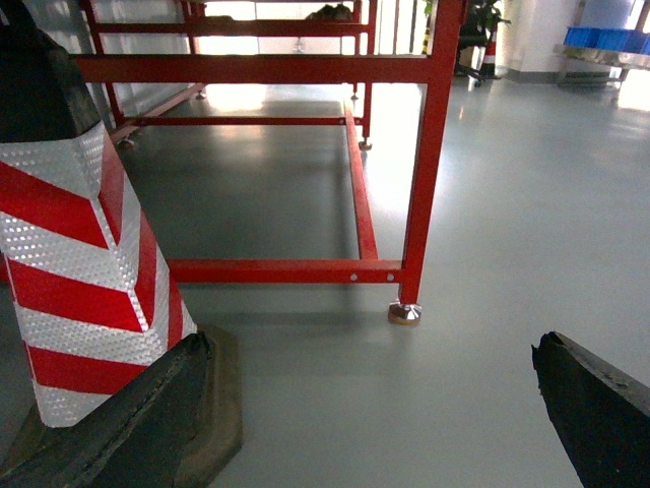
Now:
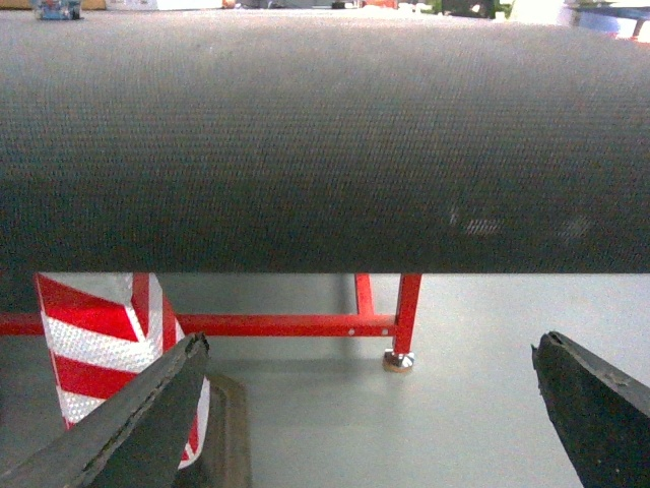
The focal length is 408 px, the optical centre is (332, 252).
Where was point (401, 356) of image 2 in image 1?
[407, 307]
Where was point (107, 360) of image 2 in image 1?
[75, 270]
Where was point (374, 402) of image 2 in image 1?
[377, 353]
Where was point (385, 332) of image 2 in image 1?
[390, 278]
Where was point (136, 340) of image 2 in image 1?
[108, 246]
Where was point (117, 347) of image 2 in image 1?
[86, 254]
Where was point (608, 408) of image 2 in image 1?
on the gripper
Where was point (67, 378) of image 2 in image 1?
[29, 290]
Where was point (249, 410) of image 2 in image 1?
[241, 359]
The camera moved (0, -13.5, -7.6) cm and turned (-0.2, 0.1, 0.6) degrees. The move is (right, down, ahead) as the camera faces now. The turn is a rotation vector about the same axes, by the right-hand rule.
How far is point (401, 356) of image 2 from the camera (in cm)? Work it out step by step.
In image 1: (407, 307)
Lens distortion: small
Corrected for the turn = (407, 307) rotated by (0.2, -0.1, -0.6) degrees = (407, 305)
Parallax in y = 305 − 356 = -51 px
Pixels from centre = 305 − 252 = 53 px
Depth = (focal length × move down − pixels from centre × move ahead) ÷ parallax = (408 × (-13.5) − 53 × (-7.6)) ÷ (-51) = (-5508 − (-402.8)) ÷ (-51) = -5105.2 ÷ (-51) = 100.1 cm
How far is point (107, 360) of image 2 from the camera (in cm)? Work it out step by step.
In image 1: (75, 270)
Lens distortion: small
Corrected for the turn = (75, 270) rotated by (0.2, -0.1, -0.6) degrees = (74, 271)
Parallax in y = 271 − 360 = -89 px
Pixels from centre = 271 − 252 = 19 px
Depth = (focal length × move down − pixels from centre × move ahead) ÷ parallax = (408 × (-13.5) − 19 × (-7.6)) ÷ (-89) = (-5508 − (-144.4)) ÷ (-89) = -5363.6 ÷ (-89) = 60.3 cm
